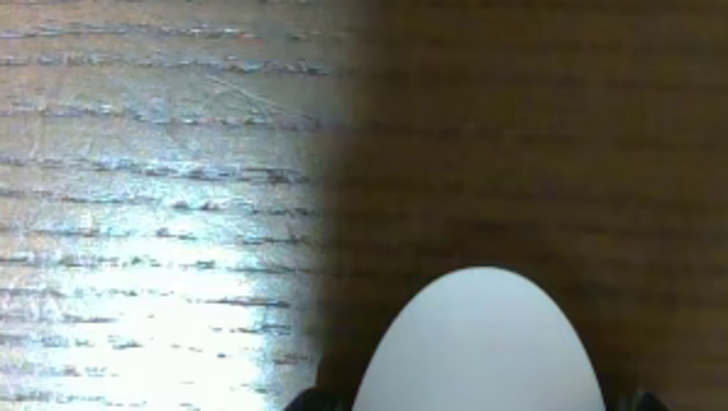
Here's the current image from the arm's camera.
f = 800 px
- camera depth of the spot at (x=536, y=57): 8.4 cm
- lens-to-spot at (x=54, y=348) distance: 10.4 cm
- the spot at (x=348, y=13) distance from viewpoint: 8.6 cm
- measured depth of the spot at (x=243, y=157): 9.3 cm
- measured depth of the spot at (x=638, y=96): 8.4 cm
